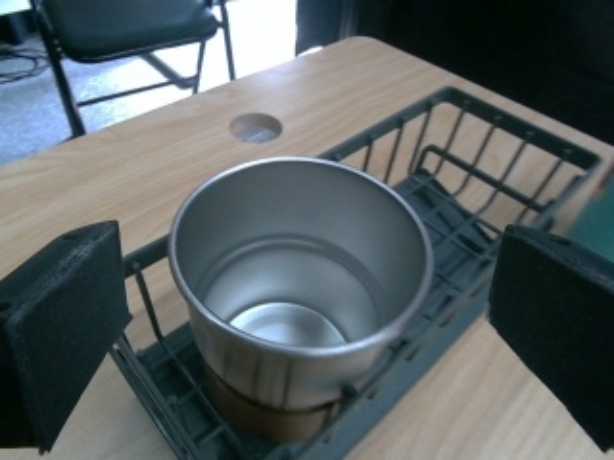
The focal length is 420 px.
steel cup (x, y) = (x=298, y=288)
farther one between pixel (x=48, y=194) and pixel (x=505, y=437) = Pixel (x=48, y=194).
